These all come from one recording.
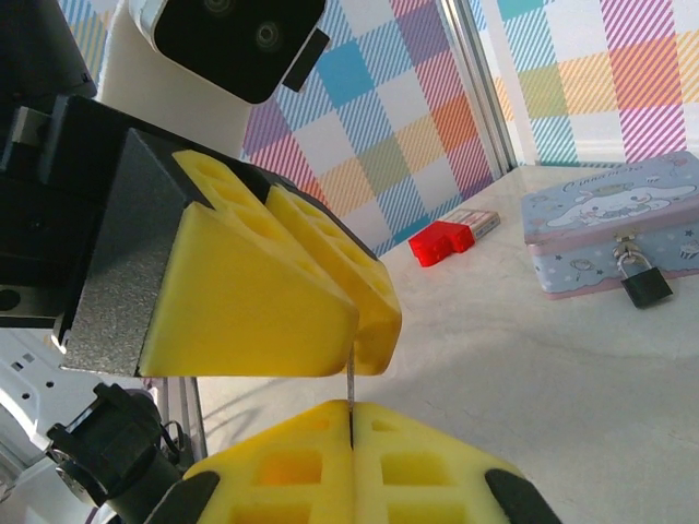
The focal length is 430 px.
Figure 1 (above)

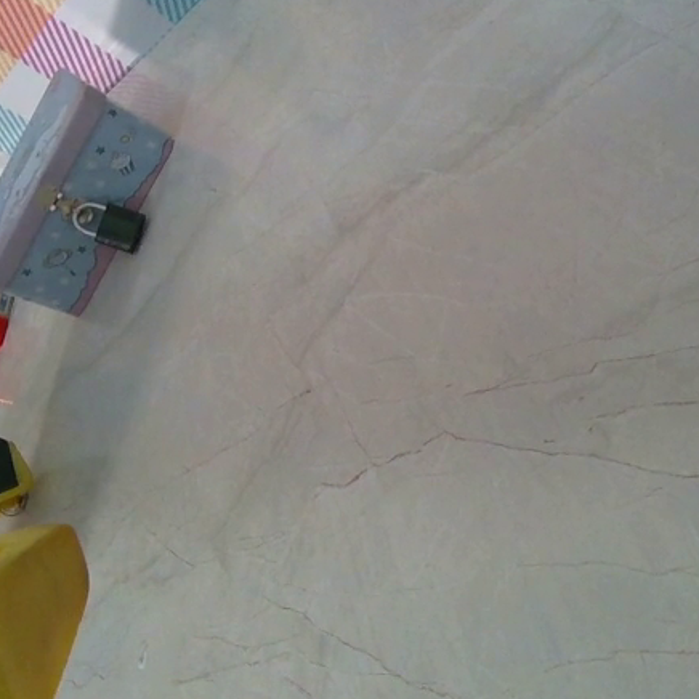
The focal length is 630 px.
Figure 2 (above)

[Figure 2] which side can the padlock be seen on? Left.
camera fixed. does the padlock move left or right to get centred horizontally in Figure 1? Left.
